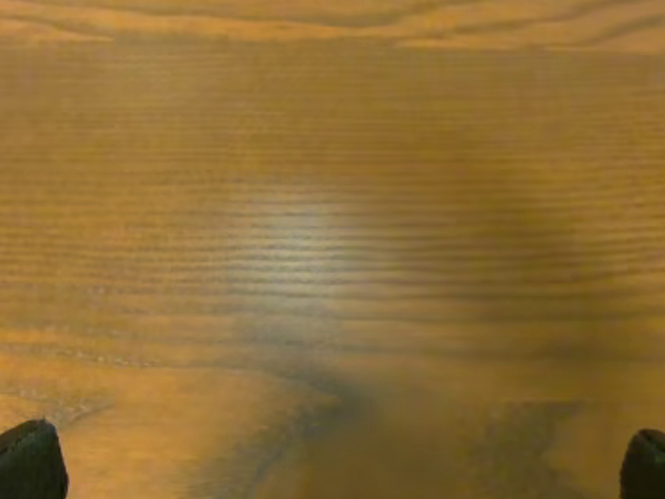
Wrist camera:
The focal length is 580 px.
Judging by depth only, is pixel 0,296 nearer to the viewer than pixel 32,478? Answer yes or no. Answer: No
For this image, determine the depth of pixel 366,205. Use centimetres. Just the number. Answer: 23.4
Pixel 266,68: less than 45 cm from camera? Answer yes or no. Answer: Yes
Which would the camera see as farther away: pixel 155,494 or pixel 186,111? Answer: pixel 186,111
Please report the distance between the lens and pixel 382,223. Use centimetres. Just the number. Answer: 23.0
